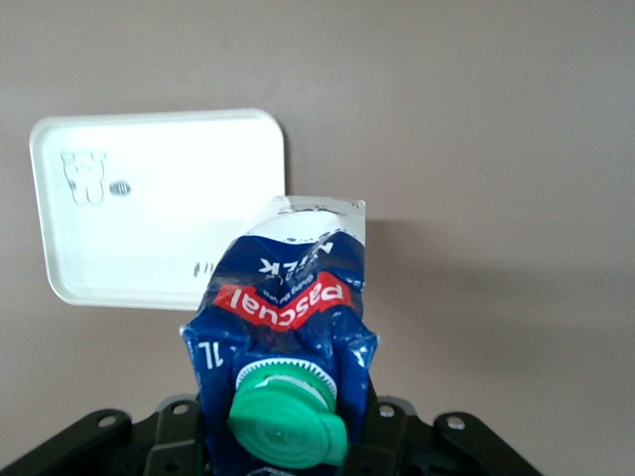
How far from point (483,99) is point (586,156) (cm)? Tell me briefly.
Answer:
11.1 cm
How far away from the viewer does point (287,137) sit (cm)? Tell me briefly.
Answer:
Roughly 41.0 cm.
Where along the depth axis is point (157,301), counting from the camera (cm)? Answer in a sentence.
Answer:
The camera is 47.0 cm from point (157,301).
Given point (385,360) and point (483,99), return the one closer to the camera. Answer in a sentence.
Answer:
Point (483,99) is closest.
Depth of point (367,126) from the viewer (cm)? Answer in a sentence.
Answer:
The camera is 39.4 cm from point (367,126).
